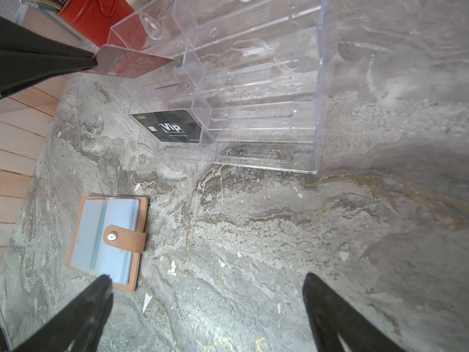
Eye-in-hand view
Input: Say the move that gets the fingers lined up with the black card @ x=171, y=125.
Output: 4.2 centimeters left, 3.5 centimeters up
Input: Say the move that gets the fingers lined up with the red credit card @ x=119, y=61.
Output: 7.8 centimeters left, 9.2 centimeters up
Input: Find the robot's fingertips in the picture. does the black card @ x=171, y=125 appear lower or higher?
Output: higher
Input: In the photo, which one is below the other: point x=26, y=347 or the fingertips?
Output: point x=26, y=347
